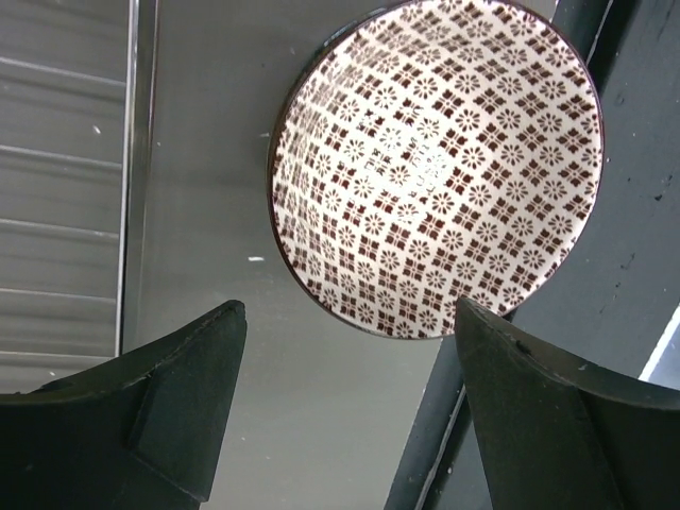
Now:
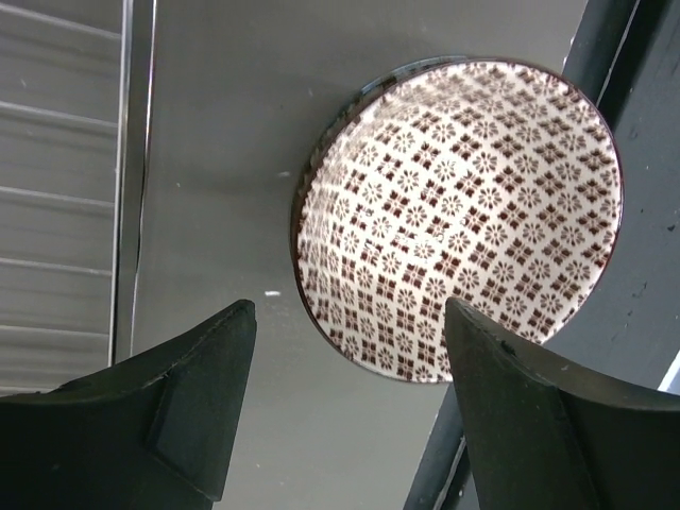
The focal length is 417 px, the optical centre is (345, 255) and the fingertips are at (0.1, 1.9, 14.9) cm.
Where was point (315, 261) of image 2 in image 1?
[292, 209]
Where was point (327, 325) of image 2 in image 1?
[305, 274]
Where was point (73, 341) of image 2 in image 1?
[78, 311]
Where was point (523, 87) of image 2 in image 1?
[501, 29]
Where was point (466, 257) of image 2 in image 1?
[450, 219]
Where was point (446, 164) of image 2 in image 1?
[429, 122]
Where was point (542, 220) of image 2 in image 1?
[525, 177]
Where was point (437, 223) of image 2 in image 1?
[421, 184]
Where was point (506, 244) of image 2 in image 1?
[490, 204]
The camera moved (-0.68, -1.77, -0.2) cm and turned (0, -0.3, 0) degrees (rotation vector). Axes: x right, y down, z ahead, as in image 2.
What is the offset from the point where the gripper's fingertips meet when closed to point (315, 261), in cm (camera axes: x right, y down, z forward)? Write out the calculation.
Same point in image 1: (292, 209)
Lens distortion: small
Without the rotation = (292, 209) rotated by (0, 0.3, 0) degrees = (294, 209)
Parallax in y = 209 − 261 = -52 px
Pixels from centre = 209 − 255 = -46 px
Depth = (focal length × move down − pixels from centre × move ahead) / parallax = (417 × (-1.77) − (-46) × (-0.2)) / (-52) = (-738.09 − 9.2) / (-52) = -747.29 / (-52) = 14.4 cm
Right of the camera = (x − centre x) × depth / focal length = (315 − 345) × 14.4 / 417 = -1.0 cm
Down from the camera = (y − centre y) × depth / focal length = (261 − 255) × 14.4 / 417 = 0.2 cm
From the fingertips = (right, down, depth) − fingertips = (-1.0, 0.2, 14.4) − (0.1, 1.9, 14.9) = (-1.1, -1.7, -0.5) cm
Between the fingers? maybe
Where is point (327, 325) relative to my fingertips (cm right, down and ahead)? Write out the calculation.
Same point in image 1: (305, 274)
Lens distortion: small
Without the rotation = (305, 274) rotated by (0, 0.3, 0) degrees = (307, 274)
Parallax in y = 274 − 325 = -51 px
Pixels from centre = 274 − 255 = 19 px
Depth = (focal length × move down − pixels from centre × move ahead) / parallax = (417 × (-1.77) − 19 × (-0.2)) / (-51) = (-738.09 − (-3.8)) / (-51) = -734.29 / (-51) = 14.4 cm
Right of the camera = (x − centre x) × depth / focal length = (327 − 345) × 14.4 / 417 = -0.6 cm
Down from the camera = (y − centre y) × depth / focal length = (325 − 255) × 14.4 / 417 = 2.4 cm
From the fingertips = (right, down, depth) − fingertips = (-0.6, 2.4, 14.4) − (0.1, 1.9, 14.9) = (-0.7, 0.5, -0.5) cm
Between the fingers? yes
